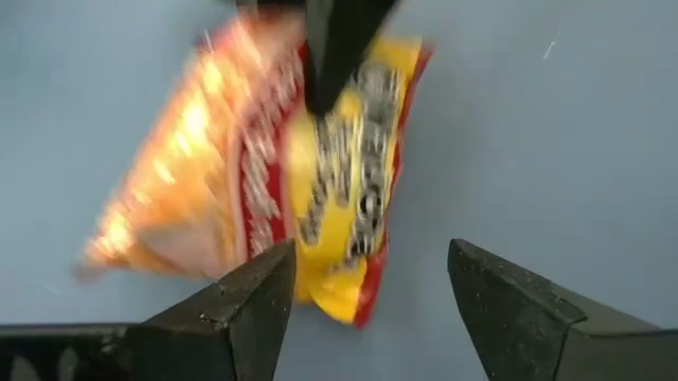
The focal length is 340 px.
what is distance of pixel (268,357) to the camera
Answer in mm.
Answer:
81 millimeters or so.
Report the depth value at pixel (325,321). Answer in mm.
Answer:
Around 143 millimeters.
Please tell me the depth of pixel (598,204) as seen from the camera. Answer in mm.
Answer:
161 millimeters or so.
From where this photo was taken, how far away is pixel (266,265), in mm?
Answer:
It's about 85 millimeters away.
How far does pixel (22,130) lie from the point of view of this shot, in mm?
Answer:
Maybe 177 millimeters.
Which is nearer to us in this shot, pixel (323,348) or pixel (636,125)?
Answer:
It's pixel (323,348).
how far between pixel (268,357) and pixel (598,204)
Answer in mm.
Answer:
Looks like 163 millimeters.
